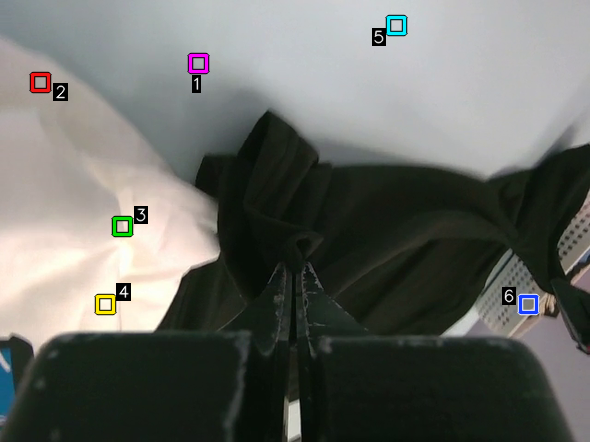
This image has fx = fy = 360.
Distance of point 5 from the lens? That's 0.197 metres.
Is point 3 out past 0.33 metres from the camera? No.
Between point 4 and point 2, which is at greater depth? Point 4 is deeper.
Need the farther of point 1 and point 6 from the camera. I think point 6.
